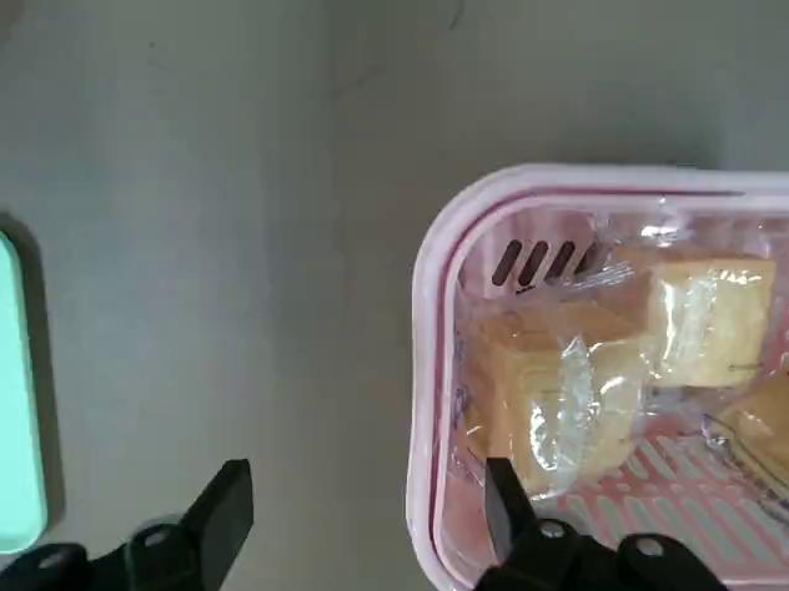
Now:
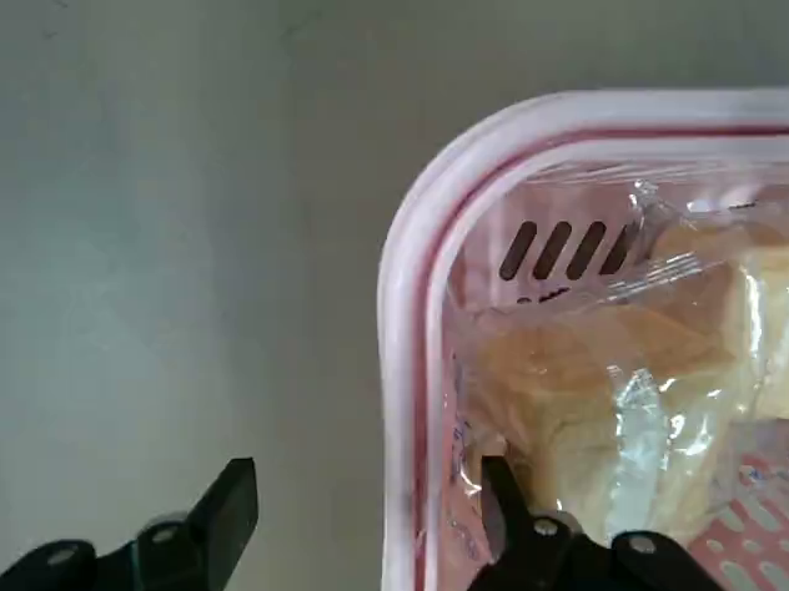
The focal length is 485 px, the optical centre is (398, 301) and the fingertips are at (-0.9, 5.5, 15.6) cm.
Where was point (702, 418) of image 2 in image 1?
[626, 375]
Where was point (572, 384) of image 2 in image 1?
[537, 348]
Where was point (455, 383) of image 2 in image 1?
[458, 353]
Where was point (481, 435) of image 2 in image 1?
[475, 391]
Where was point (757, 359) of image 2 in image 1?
[666, 340]
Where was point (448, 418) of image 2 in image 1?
[454, 381]
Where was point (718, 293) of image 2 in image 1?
[640, 292]
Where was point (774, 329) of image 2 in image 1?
[678, 319]
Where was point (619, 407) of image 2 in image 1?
[564, 361]
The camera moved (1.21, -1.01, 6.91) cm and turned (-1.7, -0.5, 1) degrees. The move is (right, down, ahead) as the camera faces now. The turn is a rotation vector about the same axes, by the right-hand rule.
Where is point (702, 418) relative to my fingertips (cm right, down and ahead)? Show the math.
Same point in image 1: (626, 375)
Lens distortion: small
Corrected for the turn = (626, 375) rotated by (1.7, 0.5, -1) degrees = (631, 357)
Shift in x = 631 − 702 = -71 px
Pixels from centre = 631 − 398 = 233 px
Depth = (focal length × move right − pixels from centre × move ahead) ÷ shift = (485 × 1.21 − 233 × 6.91) ÷ (-71) = (586.85 − 1610.03) ÷ (-71) = -1023.18 ÷ (-71) = 14.4 cm
Right of the camera = (x − centre x) × depth ÷ focal length = (702 − 398) × 14.4 ÷ 485 = 9.0 cm
Down from the camera = (y − centre y) × depth ÷ focal length = (418 − 301) × 14.4 ÷ 485 = 3.5 cm
From the fingertips = (right, down, depth) − fingertips = (9.0, 3.5, 14.4) − (-0.9, 5.5, 15.6) = (9.9, -2.0, -1.2) cm
Between the fingers? no
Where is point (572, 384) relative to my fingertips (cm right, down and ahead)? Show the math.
Same point in image 1: (537, 348)
Lens distortion: small
Corrected for the turn = (537, 348) rotated by (1.7, 0.5, -1) degrees = (542, 331)
Shift in y = 331 − 384 = -53 px
Pixels from centre = 331 − 301 = 30 px
Depth = (focal length × move down − pixels from centre × move ahead) ÷ shift = (485 × (-1.01) − 30 × 6.91) ÷ (-53) = (-489.85 − 207.3) ÷ (-53) = -697.15 ÷ (-53) = 13.2 cm
Right of the camera = (x − centre x) × depth ÷ focal length = (572 − 398) × 13.2 ÷ 485 = 4.7 cm
Down from the camera = (y − centre y) × depth ÷ focal length = (384 − 301) × 13.2 ÷ 485 = 2.3 cm
From the fingertips = (right, down, depth) − fingertips = (4.7, 2.3, 13.2) − (-0.9, 5.5, 15.6) = (5.6, -3.2, -2.4) cm
Between the fingers? no
